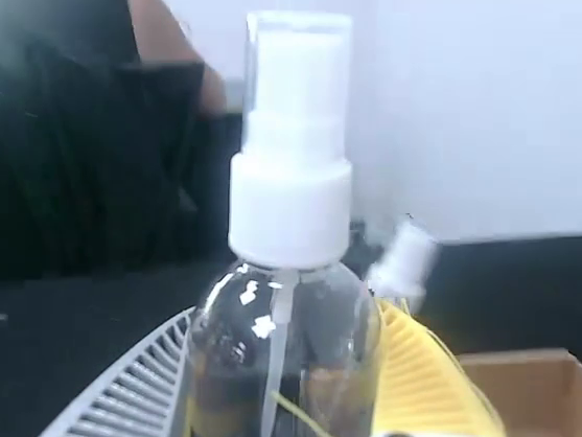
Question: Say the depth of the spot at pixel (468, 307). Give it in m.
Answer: 0.414 metres

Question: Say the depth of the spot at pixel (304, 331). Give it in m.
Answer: 0.089 metres

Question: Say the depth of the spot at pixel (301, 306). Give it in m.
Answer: 0.090 metres

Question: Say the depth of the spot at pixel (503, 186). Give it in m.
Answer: 1.079 metres

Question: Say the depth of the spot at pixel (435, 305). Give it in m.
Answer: 0.414 metres

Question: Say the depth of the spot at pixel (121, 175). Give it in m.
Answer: 0.583 metres

